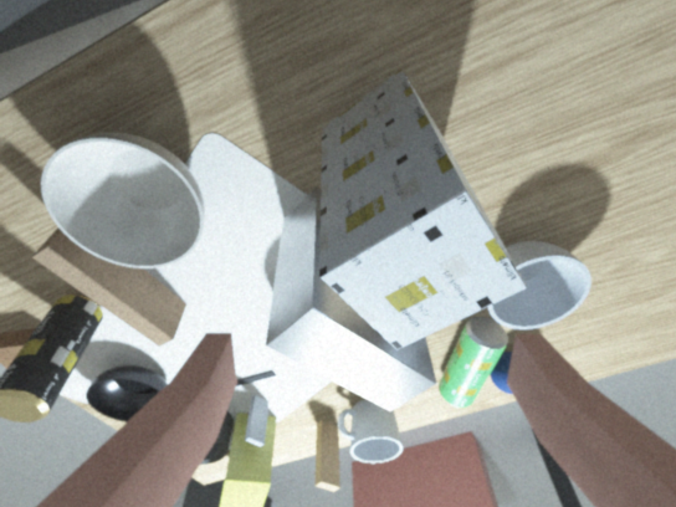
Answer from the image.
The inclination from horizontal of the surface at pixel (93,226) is 66 deg.
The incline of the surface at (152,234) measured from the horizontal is 53 deg.
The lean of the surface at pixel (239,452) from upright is 0 deg.
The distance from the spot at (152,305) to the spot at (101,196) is 12.6 cm.
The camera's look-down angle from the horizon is 52 deg.
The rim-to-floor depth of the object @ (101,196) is 5.2 cm.
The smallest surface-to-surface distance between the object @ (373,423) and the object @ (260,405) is 10.4 cm.
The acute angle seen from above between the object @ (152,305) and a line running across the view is 58 deg.
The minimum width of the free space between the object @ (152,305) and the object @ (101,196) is 2.5 cm.
